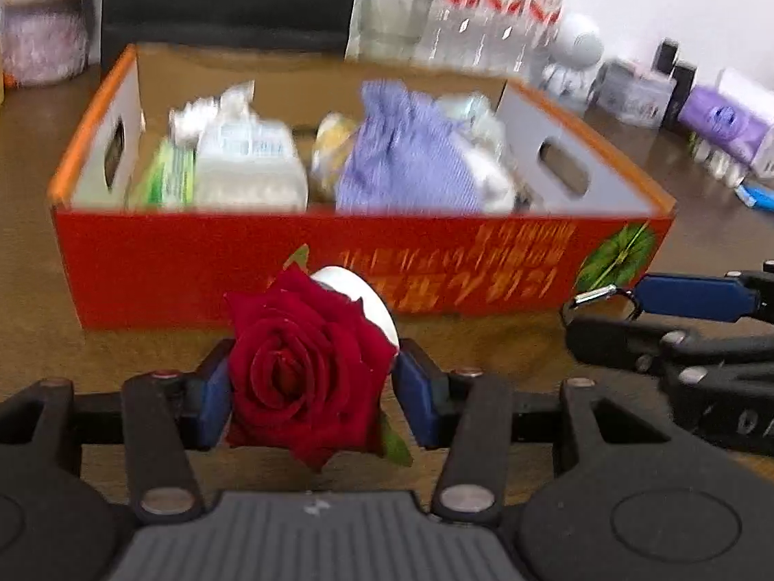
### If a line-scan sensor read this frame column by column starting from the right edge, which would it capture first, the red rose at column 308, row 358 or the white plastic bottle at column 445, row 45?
the white plastic bottle

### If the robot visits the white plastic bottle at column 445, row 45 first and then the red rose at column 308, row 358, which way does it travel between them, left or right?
left

